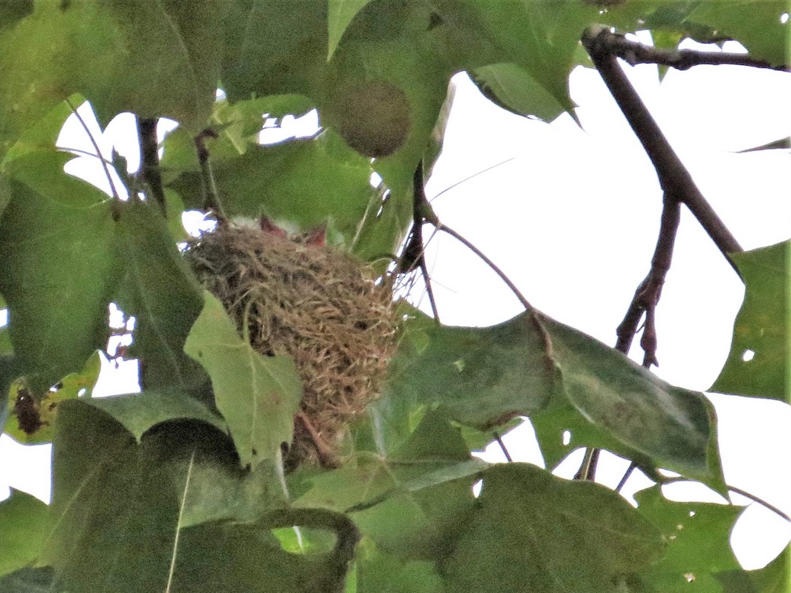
Measured point to point, the green leaf at column 552, row 557 and the hanging woven nest at column 305, row 324 are 13.2 cm apart.
